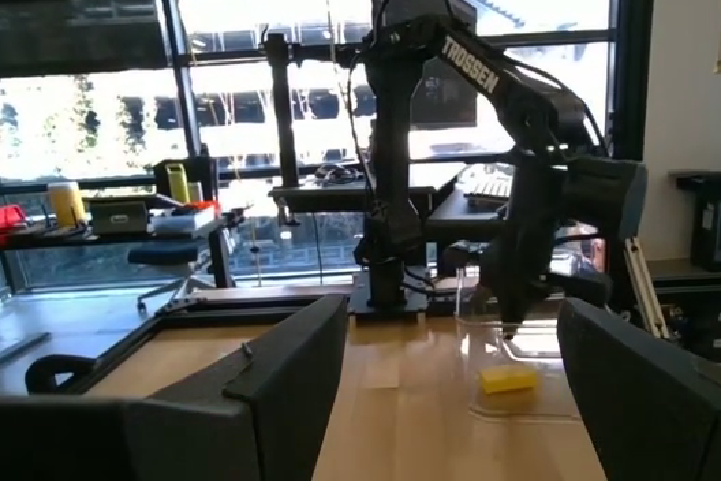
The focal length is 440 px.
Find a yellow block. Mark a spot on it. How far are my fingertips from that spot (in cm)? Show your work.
Where the fingertips would meet: pixel (449, 316), depth ≈ 11.0 cm
Yellow block: pixel (510, 380), depth ≈ 51.5 cm
Ahead = object depth − fingertip depth = 51.5 − 11.0 = 40.5 cm
Right of the fingertips ≈ 10.9 cm
Down from the fingertips ≈ 14.7 cm
Total distance = √(ahead² + right² + down²) = √(40.5² + 10.9² + 14.7²) = 44.4 cm
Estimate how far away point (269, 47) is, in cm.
116.7
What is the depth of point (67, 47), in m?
3.129
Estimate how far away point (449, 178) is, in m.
1.398
